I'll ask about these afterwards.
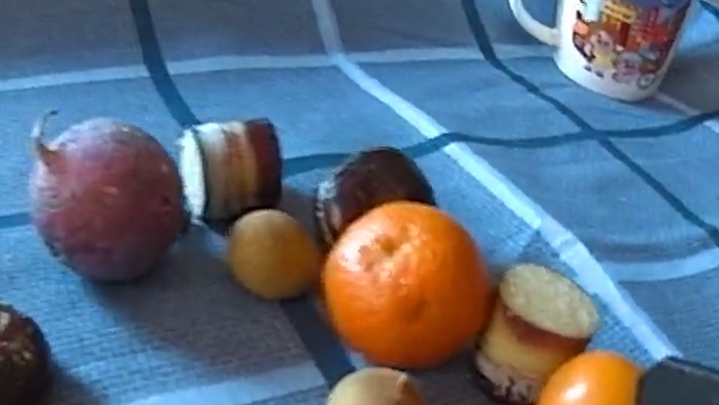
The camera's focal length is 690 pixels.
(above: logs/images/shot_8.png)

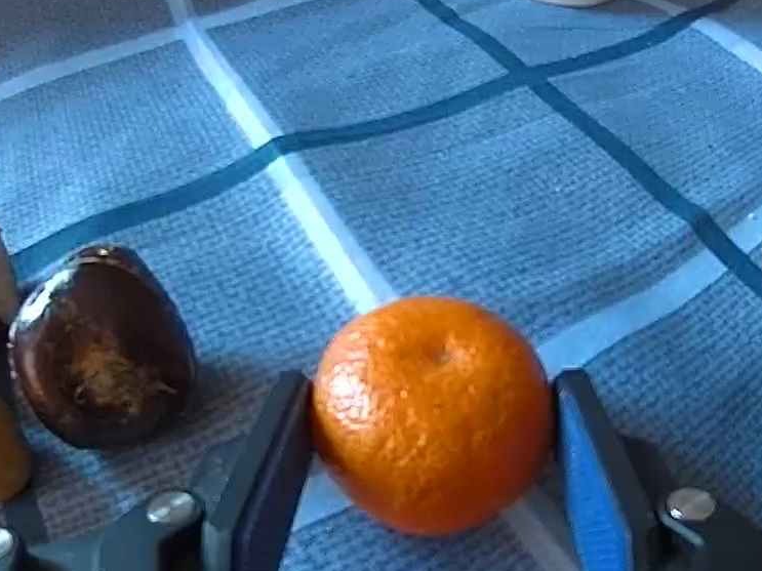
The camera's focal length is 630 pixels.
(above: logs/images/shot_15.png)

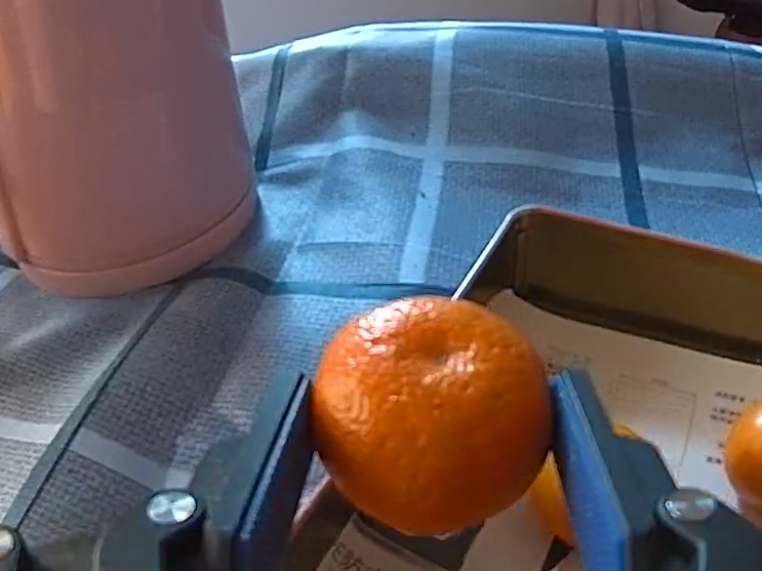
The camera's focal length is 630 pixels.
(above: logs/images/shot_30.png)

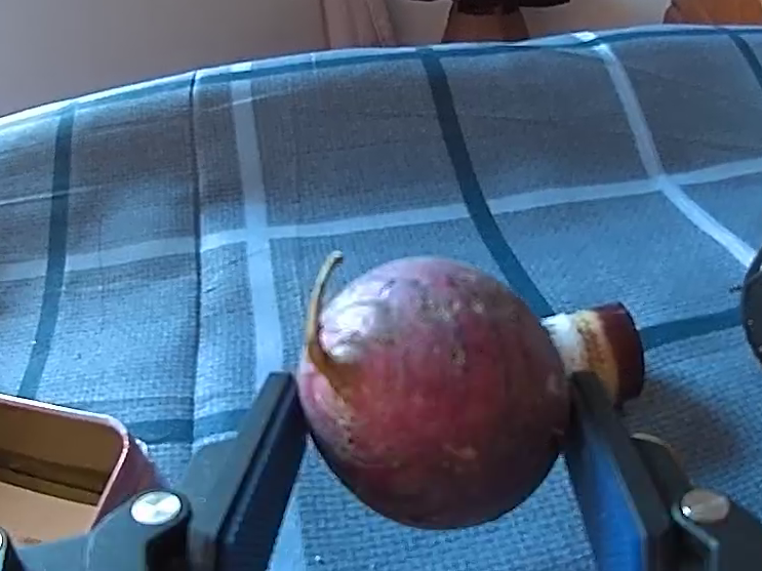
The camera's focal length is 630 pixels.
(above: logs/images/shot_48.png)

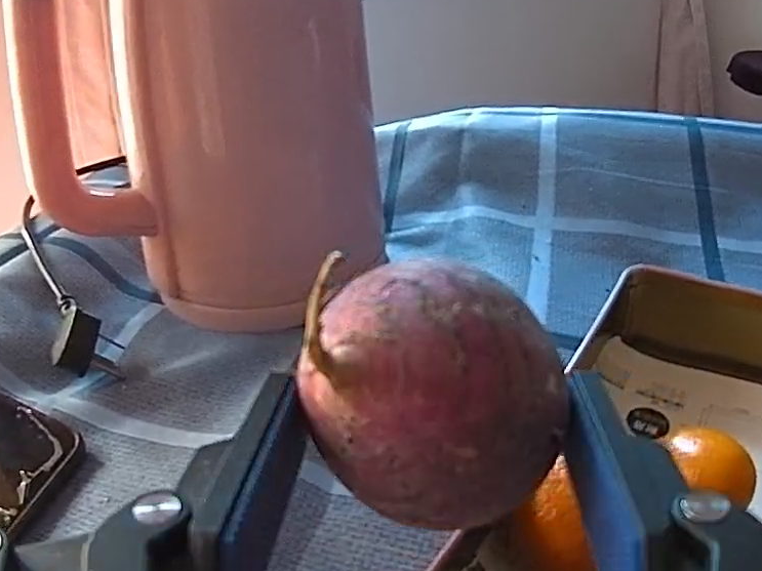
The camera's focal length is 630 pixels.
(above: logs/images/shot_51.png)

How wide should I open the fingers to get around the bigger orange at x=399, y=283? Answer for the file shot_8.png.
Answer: Around 4.6 cm across.
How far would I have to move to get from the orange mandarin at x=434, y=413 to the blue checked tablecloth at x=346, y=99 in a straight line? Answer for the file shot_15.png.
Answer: About 14.4 cm, straight-line.
